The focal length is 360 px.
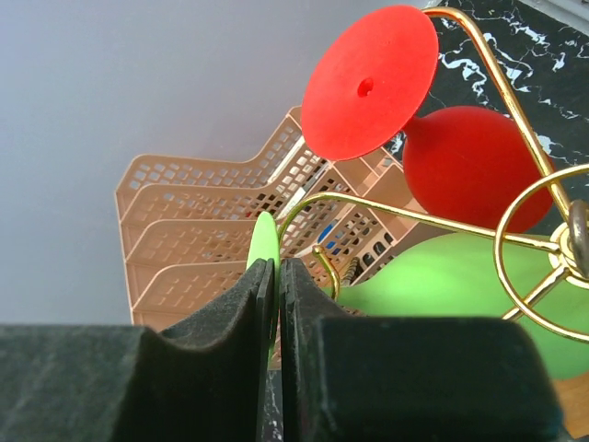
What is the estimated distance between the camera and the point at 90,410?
2.9 cm

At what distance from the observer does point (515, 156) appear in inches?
8.01

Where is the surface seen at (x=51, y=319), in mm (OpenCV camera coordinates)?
(-602, 234, 886)

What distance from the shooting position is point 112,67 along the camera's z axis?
51.9 cm

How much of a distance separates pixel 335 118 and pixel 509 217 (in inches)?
3.41

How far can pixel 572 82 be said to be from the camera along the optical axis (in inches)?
15.99

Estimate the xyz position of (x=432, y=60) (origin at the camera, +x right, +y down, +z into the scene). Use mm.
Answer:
(53, -63, 138)

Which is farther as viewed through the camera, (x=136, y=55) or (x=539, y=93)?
(x=136, y=55)

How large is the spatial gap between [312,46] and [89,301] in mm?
775

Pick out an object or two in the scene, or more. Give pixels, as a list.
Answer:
- green wine glass (433, 286)
- red glass (368, 77)

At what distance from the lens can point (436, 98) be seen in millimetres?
524

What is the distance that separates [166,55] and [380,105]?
0.48 meters

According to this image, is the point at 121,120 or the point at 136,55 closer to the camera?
the point at 136,55

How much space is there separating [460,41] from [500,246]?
0.51 meters

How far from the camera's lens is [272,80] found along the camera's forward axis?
61.1 cm

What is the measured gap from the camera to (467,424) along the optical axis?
2.9cm

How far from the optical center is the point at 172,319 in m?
0.46

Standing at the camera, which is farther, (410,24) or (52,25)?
(52,25)
